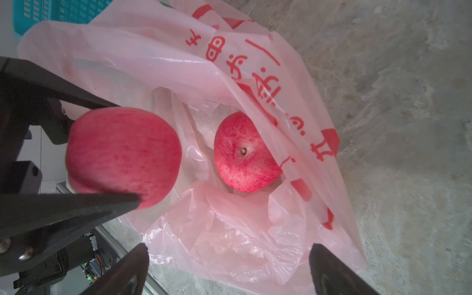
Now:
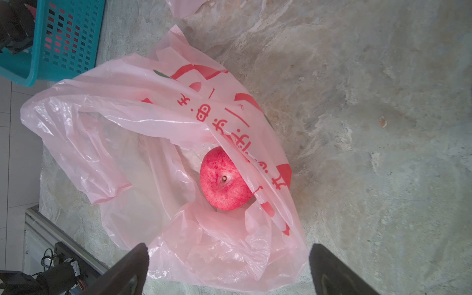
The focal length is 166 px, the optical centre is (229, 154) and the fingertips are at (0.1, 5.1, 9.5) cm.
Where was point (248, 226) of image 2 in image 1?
[272, 214]
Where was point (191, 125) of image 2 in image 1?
[196, 66]
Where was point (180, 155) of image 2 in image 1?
[194, 129]
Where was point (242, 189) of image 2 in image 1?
[266, 164]
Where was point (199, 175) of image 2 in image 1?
[213, 150]
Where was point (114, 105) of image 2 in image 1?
[106, 36]
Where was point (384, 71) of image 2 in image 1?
out of view
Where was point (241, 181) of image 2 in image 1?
[265, 153]
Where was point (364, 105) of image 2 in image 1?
[459, 49]
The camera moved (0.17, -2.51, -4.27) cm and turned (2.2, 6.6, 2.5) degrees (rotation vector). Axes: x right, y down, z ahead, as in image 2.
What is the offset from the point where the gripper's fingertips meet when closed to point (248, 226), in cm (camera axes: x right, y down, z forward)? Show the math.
Match in image 1: (272, 214)
Lens distortion: small, but non-square pixels can throw off triangulation
Estimated depth: about 19.1 cm
Right of the camera: about 2.2 cm
Down from the camera: about 7.7 cm
From the fingertips = (right, down, depth) - fingertips = (2.2, 7.7, 19.1) - (0.1, 5.1, 9.5) = (2.1, 2.6, 9.6) cm
Between the fingers? no
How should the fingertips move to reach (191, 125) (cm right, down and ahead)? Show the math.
Match in image 1: (196, 66)
Lens distortion: small
Corrected for the turn = (196, 66) rotated by (-2.2, -6.6, -2.5) degrees = (173, 73)
Shift in y = 73 - 125 = -52 px
Pixels from centre = 73 - 154 = -81 px
Depth = (focal length * move down - pixels from centre * move ahead) / shift = (166 * (-2.51) - (-81) * (-4.27)) / (-52) = (-416.66 - 345.87) / (-52) = -762.53 / (-52) = 14.7 cm
Right of the camera = (x - centre x) * depth / focal length = (191 - 229) * 14.7 / 166 = -3.4 cm
Down from the camera = (y - centre y) * depth / focal length = (125 - 154) * 14.7 / 166 = -2.6 cm
From the fingertips = (right, down, depth) - fingertips = (-3.4, -2.6, 14.7) - (0.1, 5.1, 9.5) = (-3.5, -7.7, 5.2) cm
Between the fingers? no
